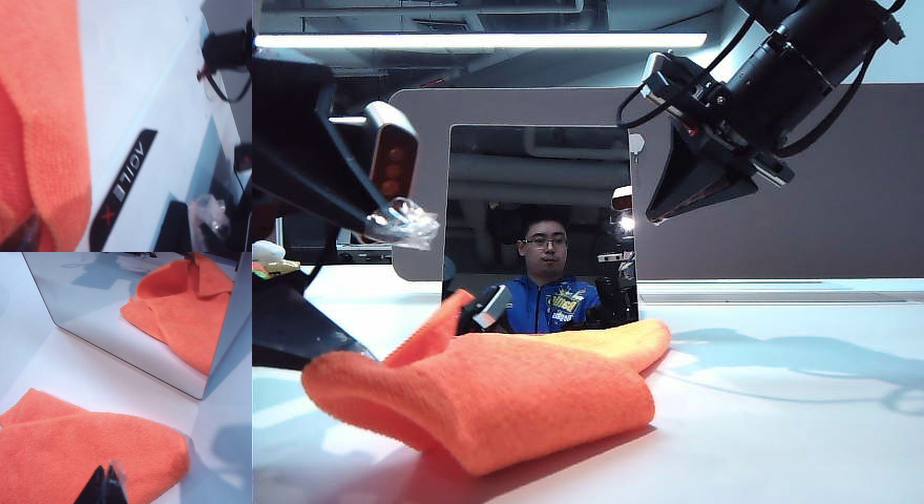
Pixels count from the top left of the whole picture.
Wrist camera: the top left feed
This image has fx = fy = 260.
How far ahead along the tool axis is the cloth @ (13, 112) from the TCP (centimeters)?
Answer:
About 4.1 centimeters.
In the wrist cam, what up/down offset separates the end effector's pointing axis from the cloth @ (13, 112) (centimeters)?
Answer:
Up 2.4 centimeters.
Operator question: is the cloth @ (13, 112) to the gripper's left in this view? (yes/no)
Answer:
Yes.
